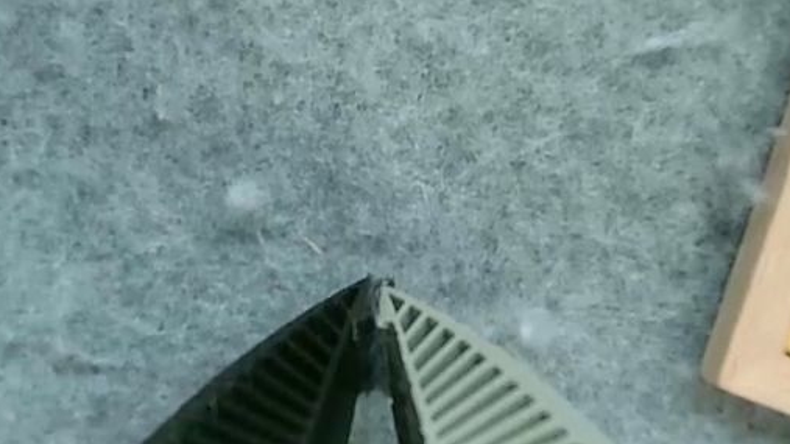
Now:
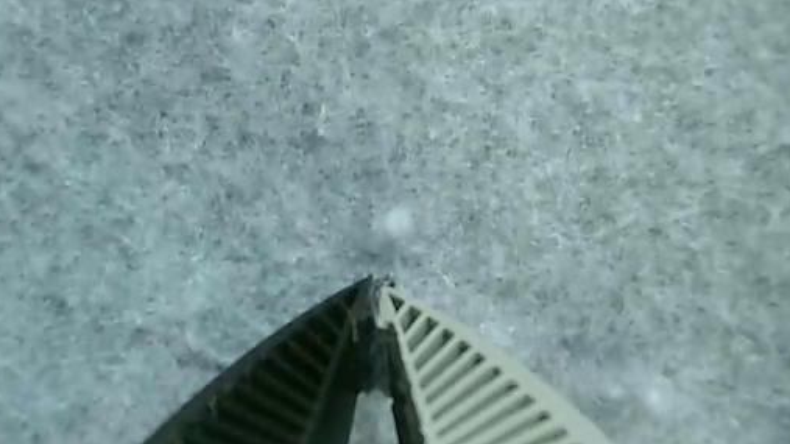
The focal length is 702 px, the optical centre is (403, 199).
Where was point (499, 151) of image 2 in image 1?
[349, 106]
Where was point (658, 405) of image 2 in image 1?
[545, 337]
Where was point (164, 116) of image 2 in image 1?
[0, 122]
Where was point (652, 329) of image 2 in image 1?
[529, 263]
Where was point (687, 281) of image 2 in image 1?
[558, 209]
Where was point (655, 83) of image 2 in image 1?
[497, 12]
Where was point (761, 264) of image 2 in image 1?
[630, 179]
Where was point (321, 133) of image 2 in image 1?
[164, 115]
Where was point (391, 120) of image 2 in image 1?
[234, 91]
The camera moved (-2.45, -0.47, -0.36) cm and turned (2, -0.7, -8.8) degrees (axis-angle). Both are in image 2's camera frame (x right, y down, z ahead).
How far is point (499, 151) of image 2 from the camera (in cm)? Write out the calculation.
Match in image 1: (349, 106)
Lens distortion: small
Corrected for the turn = (349, 106) rotated by (-2, 0.7, 8.8) degrees = (371, 124)
Parallax in x = 371 - 499 = -128 px
Pixels from centre = 371 - 403 = -32 px
Depth = (focal length · move right - pixels from centre · move ahead) / parallax = (702 · (-2.45) - (-32) · (-0.36)) / (-128) = (-1719.9 - 11.52) / (-128) = -1731.42 / (-128) = 13.5 cm
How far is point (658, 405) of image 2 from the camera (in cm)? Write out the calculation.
Match in image 1: (545, 337)
Lens distortion: small
Corrected for the turn = (545, 337) rotated by (-2, 0.7, 8.8) degrees = (530, 384)
Parallax in x = 530 - 658 = -128 px
Pixels from centre = 530 - 403 = 127 px
Depth = (focal length · move right - pixels from centre · move ahead) / parallax = (702 · (-2.45) - 127 · (-0.36)) / (-128) = (-1719.9 - (-45.72)) / (-128) = -1674.18 / (-128) = 13.1 cm
